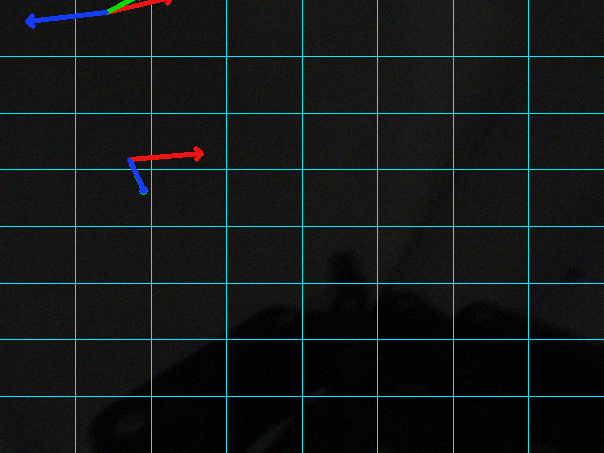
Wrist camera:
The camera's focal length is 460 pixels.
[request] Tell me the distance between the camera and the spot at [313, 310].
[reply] That's 135 millimetres.
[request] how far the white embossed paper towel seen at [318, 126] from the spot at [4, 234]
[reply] Close to 130 millimetres.
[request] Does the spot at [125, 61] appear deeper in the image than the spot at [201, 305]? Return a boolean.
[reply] False
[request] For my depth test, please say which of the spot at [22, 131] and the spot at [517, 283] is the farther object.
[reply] Probably the spot at [517, 283].
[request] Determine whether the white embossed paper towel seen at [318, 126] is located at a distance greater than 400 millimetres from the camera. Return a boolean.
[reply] False
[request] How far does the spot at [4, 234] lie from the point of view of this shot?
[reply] 176 millimetres from the camera.
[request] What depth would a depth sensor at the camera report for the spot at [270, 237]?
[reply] Its depth is about 187 millimetres.
